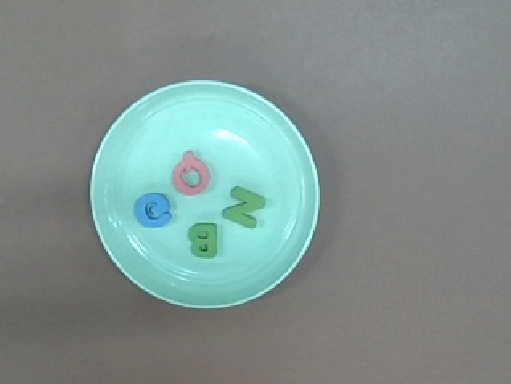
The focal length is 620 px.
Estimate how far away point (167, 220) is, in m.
0.56
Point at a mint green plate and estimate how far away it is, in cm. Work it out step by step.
Position in the image: (206, 177)
Edges: (123, 114), (285, 275)
Size in pixels = sqrt((285 - 123)^2 + (275 - 114)^2) = 228 px
Actual size ≈ 19.7 cm
Distance from the camera = focal length * actual size / size in pixels = 620 * 19.7 / 228 = 53.6 cm
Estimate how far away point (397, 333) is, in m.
0.59
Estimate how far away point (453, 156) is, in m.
0.55
